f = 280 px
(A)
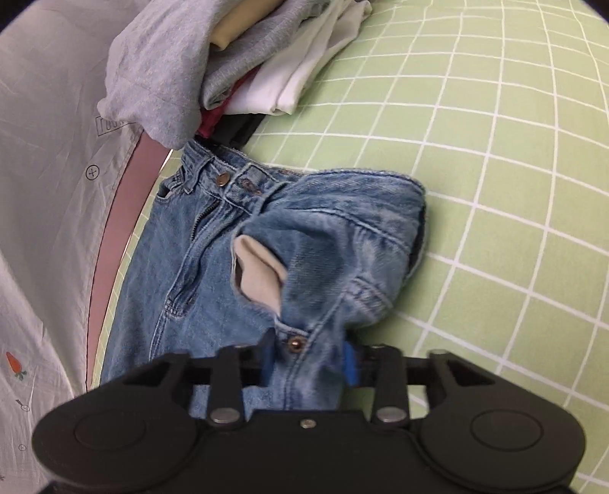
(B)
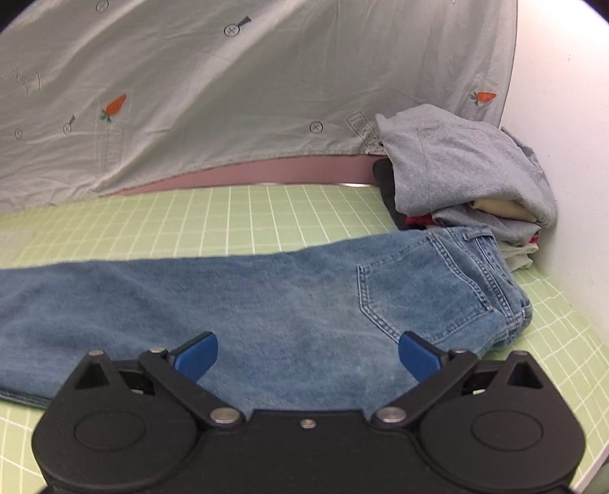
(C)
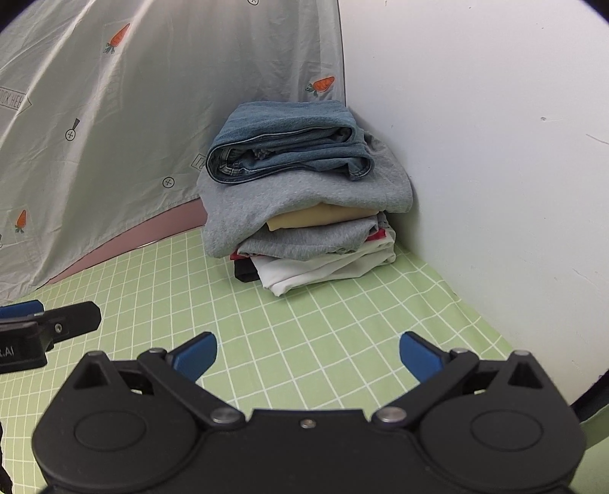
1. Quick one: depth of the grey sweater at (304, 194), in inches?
15.3 inches
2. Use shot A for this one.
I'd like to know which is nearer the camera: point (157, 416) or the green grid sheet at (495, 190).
point (157, 416)
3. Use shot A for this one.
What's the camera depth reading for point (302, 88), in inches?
10.0 inches
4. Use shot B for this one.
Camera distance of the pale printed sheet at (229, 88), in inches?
18.4 inches
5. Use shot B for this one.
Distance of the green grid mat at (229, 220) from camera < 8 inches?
no
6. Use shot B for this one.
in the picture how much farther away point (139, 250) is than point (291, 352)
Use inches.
4.9 inches
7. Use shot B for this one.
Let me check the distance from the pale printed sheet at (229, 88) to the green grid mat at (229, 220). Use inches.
10.8 inches
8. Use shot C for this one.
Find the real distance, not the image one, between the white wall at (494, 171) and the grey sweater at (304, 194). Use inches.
10.1 inches
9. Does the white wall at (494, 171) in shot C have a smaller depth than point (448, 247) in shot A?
no
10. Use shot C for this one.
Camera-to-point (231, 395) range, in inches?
12.8 inches
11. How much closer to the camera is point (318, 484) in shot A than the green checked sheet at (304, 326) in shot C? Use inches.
14.6 inches
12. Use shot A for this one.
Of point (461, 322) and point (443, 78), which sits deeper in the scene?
point (443, 78)
